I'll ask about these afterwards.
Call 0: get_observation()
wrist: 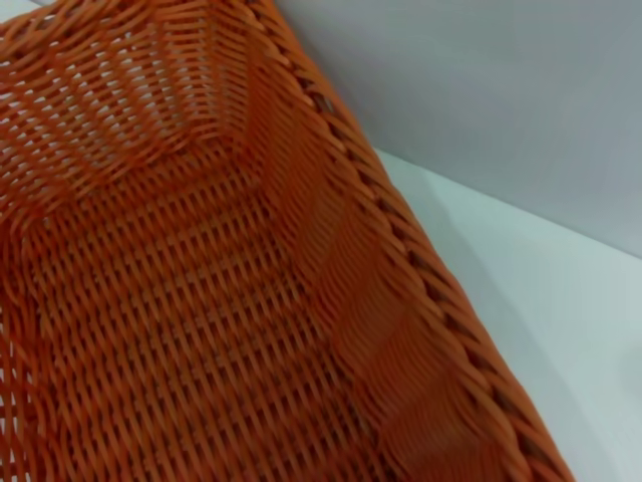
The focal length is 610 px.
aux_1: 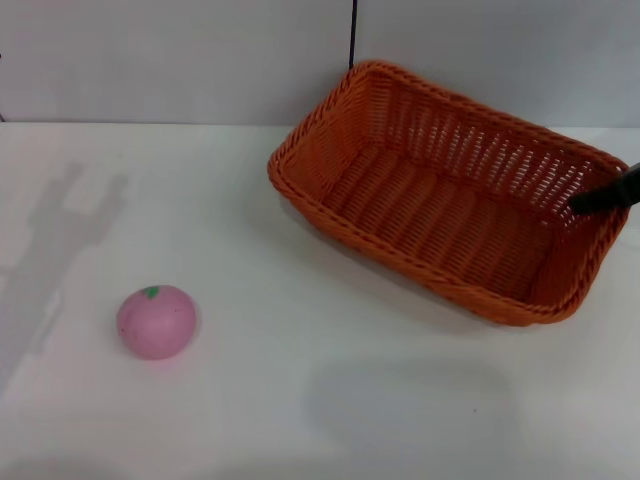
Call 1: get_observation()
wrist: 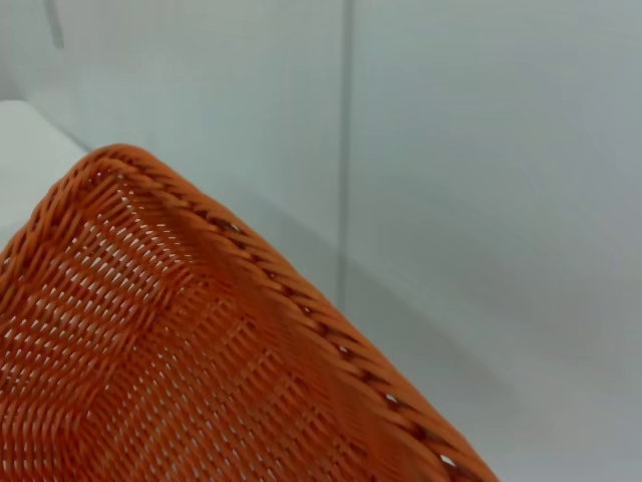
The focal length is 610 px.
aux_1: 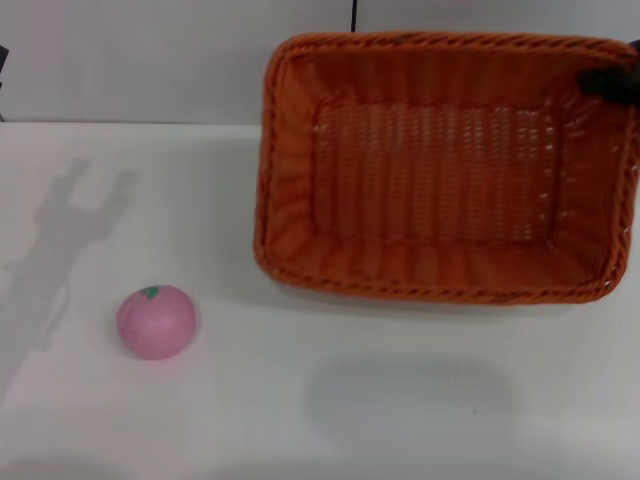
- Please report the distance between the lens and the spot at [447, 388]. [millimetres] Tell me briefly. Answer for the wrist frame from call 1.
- It's roughly 361 millimetres from the lens.
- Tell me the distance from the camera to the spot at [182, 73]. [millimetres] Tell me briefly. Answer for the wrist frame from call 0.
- 296 millimetres.
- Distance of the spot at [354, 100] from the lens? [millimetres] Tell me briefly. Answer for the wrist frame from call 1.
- It's about 339 millimetres away.
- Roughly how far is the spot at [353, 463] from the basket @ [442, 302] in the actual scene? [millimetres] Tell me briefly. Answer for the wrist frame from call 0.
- Straight line: 91 millimetres.
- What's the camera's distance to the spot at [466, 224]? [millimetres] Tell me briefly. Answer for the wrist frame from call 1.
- The camera is 315 millimetres from the spot at [466, 224].
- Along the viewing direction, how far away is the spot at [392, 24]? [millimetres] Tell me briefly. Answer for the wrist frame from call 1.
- That's 299 millimetres.
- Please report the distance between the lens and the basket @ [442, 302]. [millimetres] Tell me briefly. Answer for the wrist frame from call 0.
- The camera is 190 millimetres from the basket @ [442, 302].
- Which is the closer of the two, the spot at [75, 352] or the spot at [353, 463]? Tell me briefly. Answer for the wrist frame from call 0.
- The spot at [353, 463] is closer.
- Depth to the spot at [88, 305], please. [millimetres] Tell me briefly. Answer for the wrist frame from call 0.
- Approximately 287 millimetres.
